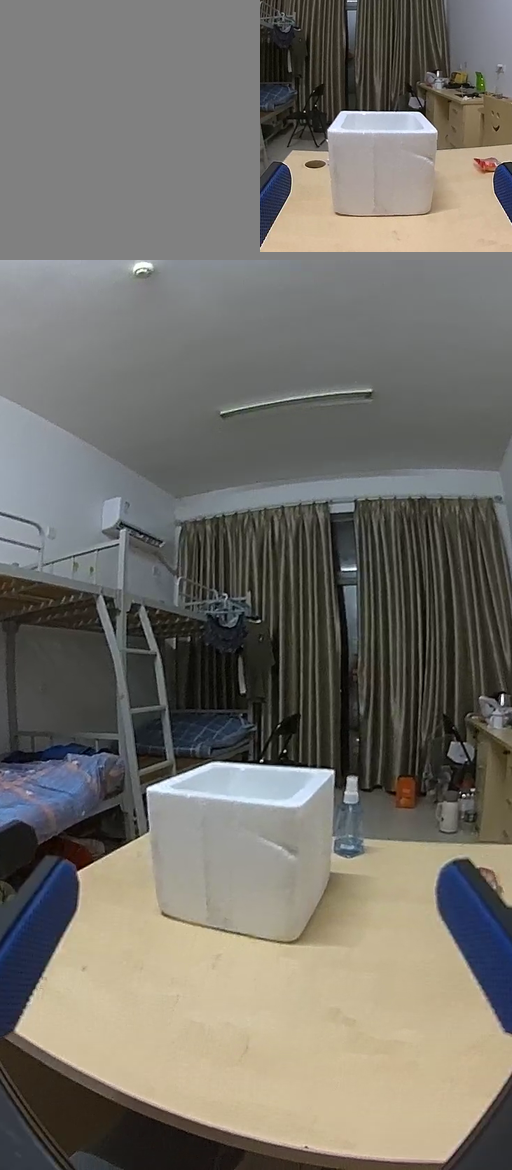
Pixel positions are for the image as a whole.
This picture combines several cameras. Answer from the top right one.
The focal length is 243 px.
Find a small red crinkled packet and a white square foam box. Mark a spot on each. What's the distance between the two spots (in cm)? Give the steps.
Small red crinkled packet: pixel (486, 165), depth ≈ 55.8 cm
White square foam box: pixel (381, 161), depth ≈ 37.6 cm
Gap across the image ≈ 26.3 cm
Depth gap = 55.8 − 37.6 = 18.2 cm
Distance = √(gap across the image² + depth gap²) = √(26.3² + 18.2²) = 32.0 cm
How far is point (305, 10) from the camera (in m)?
3.597
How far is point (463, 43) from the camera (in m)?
3.179
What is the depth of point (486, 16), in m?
2.504
